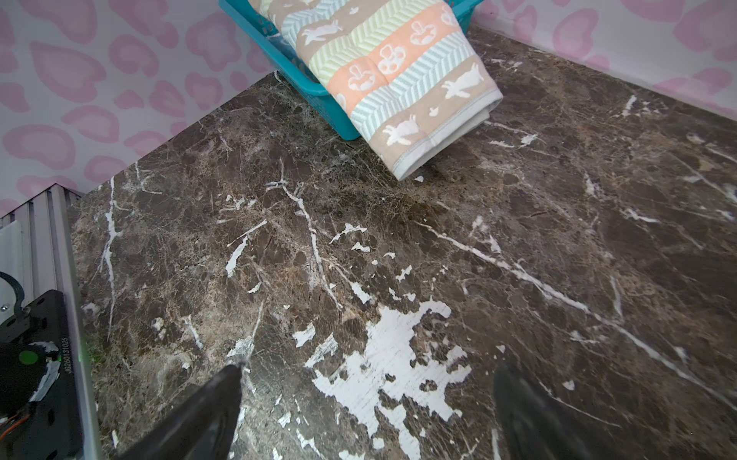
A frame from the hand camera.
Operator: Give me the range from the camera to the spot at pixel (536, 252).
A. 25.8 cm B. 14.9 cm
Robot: A
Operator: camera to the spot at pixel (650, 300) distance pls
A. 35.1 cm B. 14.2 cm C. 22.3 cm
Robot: C
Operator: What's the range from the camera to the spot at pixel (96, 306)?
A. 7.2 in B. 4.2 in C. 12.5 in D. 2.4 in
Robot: C
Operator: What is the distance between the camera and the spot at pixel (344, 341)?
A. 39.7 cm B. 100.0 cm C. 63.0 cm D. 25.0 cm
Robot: D
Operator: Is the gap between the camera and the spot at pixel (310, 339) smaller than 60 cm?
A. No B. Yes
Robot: B
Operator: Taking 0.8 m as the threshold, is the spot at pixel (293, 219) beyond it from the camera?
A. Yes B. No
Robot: B
